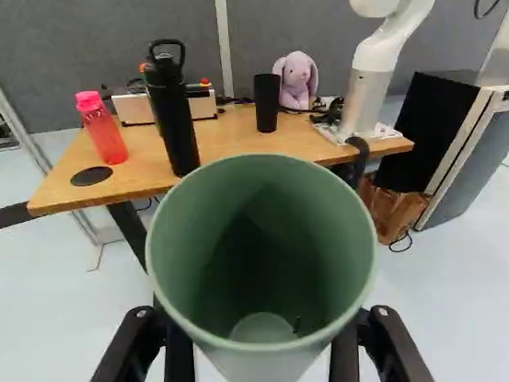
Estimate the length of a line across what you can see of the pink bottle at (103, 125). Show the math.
Physical size ≈ 6.2 cm
Opposite edges: (89, 133), (113, 120)
Size in pixels = sqrt((113 - 89)^2 + (133 - 120)^2) = 27 px
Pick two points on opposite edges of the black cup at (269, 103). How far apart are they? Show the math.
Physical size ≈ 7.4 cm
Opposite edges: (255, 103), (278, 103)
Size in pixels = 278 - 255 = 23 px
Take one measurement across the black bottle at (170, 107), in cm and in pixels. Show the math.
Physical size ≈ 6.7 cm
Opposite edges: (153, 110), (187, 105)
Size in pixels = sqrt((187 - 153)^2 + (110 - 105)^2) = 34 px
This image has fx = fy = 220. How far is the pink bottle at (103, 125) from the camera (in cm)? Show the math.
Depth = focal length * physical size / size in pixels = 220 * 6.2 / 27 = 50.5 cm
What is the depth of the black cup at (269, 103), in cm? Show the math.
Depth = focal length * physical size / size in pixels = 220 * 7.4 / 23 = 70.8 cm
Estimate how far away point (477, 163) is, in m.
1.109
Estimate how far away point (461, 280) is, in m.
1.107
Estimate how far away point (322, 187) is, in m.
0.103
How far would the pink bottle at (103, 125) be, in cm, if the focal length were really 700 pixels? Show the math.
Depth = focal length * physical size / size in pixels = 700 * 6.2 / 27 = 160.7 cm
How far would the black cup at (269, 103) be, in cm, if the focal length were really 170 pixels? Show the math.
Depth = focal length * physical size / size in pixels = 170 * 7.4 / 23 = 54.7 cm
